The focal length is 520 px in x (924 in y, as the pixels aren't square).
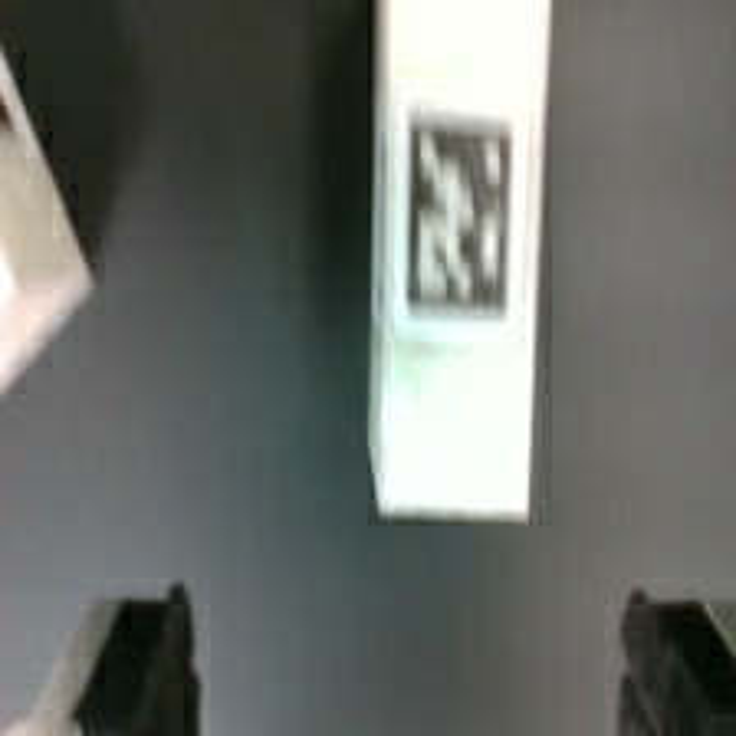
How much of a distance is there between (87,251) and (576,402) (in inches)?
4.87

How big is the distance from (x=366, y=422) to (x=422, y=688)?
4.4cm

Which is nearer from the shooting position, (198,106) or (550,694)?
(198,106)

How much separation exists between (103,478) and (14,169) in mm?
44

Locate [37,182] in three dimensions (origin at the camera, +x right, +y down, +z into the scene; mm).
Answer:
(-75, -23, 116)

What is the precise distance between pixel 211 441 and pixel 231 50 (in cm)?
5.3

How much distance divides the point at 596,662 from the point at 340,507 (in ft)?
0.247

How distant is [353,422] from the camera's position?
13.3cm

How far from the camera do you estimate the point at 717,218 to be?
0.136m

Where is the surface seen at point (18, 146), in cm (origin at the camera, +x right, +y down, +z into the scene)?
(-7.7, -2.7, 11.3)

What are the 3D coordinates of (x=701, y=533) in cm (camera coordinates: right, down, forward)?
(9.1, 2.7, 14.4)

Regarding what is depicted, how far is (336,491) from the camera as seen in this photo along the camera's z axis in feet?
0.440

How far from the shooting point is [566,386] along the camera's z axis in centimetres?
13.7

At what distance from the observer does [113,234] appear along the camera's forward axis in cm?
12.2

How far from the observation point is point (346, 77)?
0.124m

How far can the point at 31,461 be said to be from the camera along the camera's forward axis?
126 millimetres

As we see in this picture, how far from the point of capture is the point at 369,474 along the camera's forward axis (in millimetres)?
135

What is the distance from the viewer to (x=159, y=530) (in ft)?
0.431

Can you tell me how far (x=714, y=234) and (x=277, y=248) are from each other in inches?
4.45
